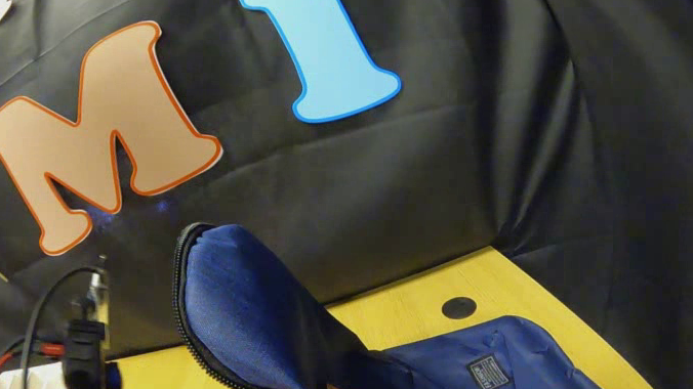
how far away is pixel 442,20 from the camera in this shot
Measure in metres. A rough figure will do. 0.47
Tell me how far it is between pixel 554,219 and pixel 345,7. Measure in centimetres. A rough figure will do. 57
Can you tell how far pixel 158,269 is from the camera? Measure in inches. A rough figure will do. 19
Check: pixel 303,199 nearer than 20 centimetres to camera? No.
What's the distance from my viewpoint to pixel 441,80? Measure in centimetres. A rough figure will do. 48
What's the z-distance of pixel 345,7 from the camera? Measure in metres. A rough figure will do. 0.45
